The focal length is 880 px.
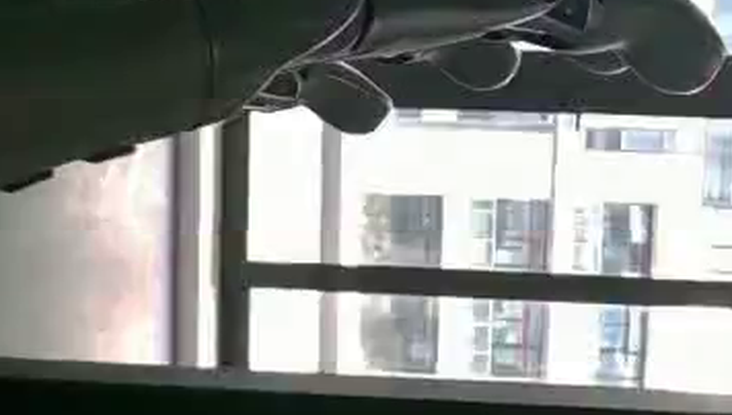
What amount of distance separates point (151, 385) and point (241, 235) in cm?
241.0

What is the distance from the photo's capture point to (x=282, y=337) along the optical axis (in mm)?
2782

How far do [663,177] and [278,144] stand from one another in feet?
3.80

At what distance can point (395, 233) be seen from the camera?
2.68 metres

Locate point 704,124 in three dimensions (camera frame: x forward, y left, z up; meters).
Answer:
(2.441, -0.967, 0.241)

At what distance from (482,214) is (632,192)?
1.462 feet

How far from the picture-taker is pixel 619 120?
250.8cm

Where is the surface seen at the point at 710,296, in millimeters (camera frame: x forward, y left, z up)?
(2410, -990, -253)

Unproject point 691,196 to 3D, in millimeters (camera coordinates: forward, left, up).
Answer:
(2443, -937, 36)

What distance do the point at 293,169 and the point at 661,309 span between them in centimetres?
118.5

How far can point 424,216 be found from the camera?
104.75 inches

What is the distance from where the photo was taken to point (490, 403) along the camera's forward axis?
0.36 m

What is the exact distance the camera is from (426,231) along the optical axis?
2659 mm

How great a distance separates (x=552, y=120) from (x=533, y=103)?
7.2cm

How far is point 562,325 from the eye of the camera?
8.336 feet

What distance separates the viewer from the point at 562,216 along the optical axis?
254.8 centimetres

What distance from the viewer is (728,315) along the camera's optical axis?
2395 mm
